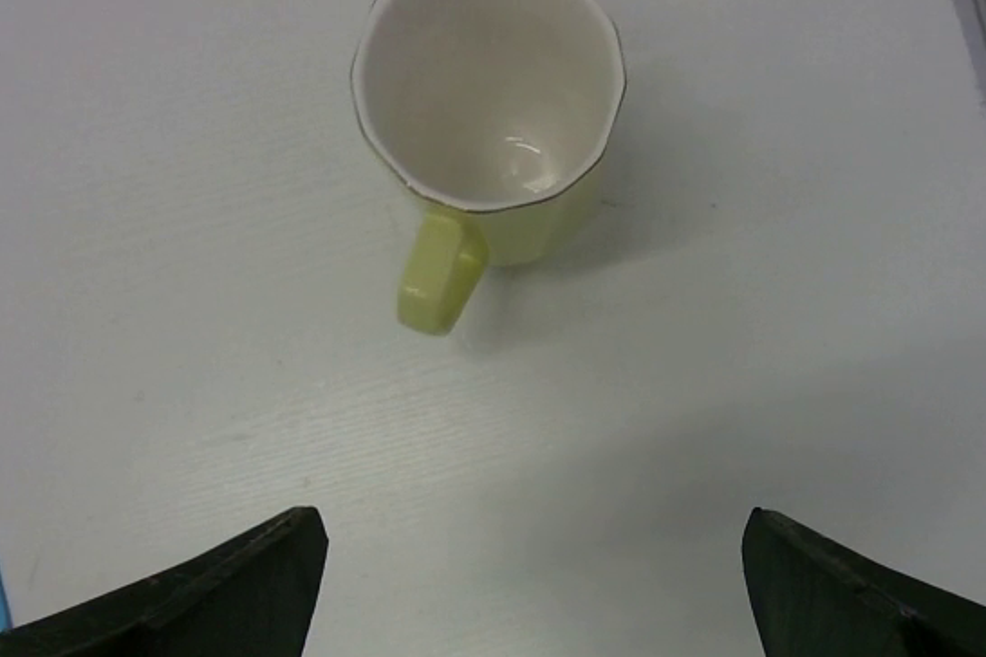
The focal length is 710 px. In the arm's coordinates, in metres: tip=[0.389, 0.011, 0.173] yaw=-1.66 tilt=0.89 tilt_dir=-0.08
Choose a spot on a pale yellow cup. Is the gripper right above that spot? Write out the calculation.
Pale yellow cup: at (488, 92)
Where the gripper would land: (537, 482)
Offset right in the picture ≈ -0.015 m
Offset up in the picture ≈ 0.138 m
Picture right, in the arm's axes = (cos(yaw), sin(yaw)) = (cos(-1.66), sin(-1.66)) = (-0.089, -0.996)
Picture up, in the arm's axes = (-sin(yaw), cos(yaw)) = (0.996, -0.089)
Move = offset right · picture right + offset up · picture up = -0.015 · (-0.089, -0.996) + 0.138 · (0.996, -0.089) = (0.139, 0.003) m
Goal = tip + move = (0.389, 0.011) + (0.139, 0.003) = (0.528, 0.014) m
Length of the move = √(0.139² + 0.003²) = 0.139 m
Lined up (within 0.02 m)? 0.139 ≥ 0.02, so no
